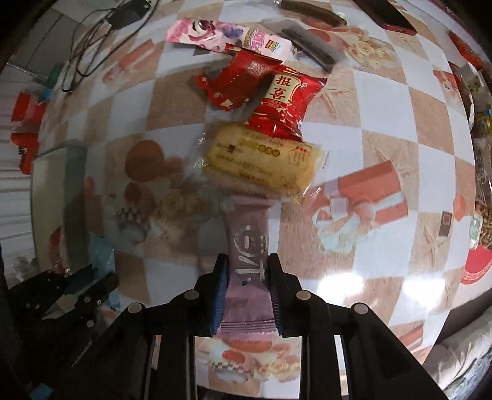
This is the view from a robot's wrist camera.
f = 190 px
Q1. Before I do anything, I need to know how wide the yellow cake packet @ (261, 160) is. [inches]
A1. 1.4 inches.

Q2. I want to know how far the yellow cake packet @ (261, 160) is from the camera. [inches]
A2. 5.1 inches.

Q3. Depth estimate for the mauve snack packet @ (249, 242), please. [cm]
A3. 12.3 centimeters.

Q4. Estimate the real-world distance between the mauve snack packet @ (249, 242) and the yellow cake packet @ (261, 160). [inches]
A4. 2.2 inches.

